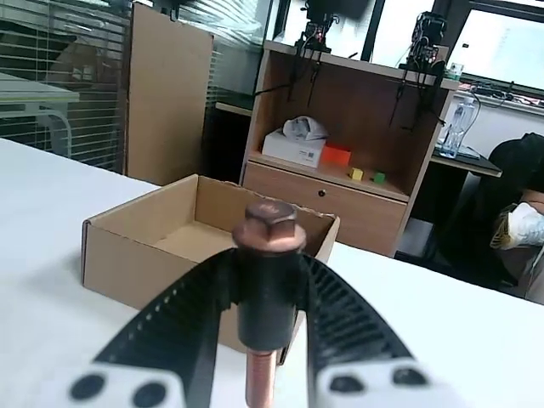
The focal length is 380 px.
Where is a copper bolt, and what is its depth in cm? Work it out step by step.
Pixel: (259, 369)
Edges: (247, 378), (274, 379)
Apparent size = √((274 − 247)² + (379 − 378)²) = 27 px
True size ≈ 1.0 cm
Distance from the camera = focal length × true size / apparent size = 380 × 1.0 / 27 = 14.1 cm
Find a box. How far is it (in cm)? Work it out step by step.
Pixel: (303, 152)
Edges: (264, 139), (320, 153)
Apparent size = √((320 − 264)² + (153 − 139)²) = 58 px
True size ≈ 18.7 cm
Distance from the camera = focal length × true size / apparent size = 380 × 18.7 / 58 = 122.5 cm
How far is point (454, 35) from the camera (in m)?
1.65
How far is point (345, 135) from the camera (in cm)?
136.9
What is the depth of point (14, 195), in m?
0.38
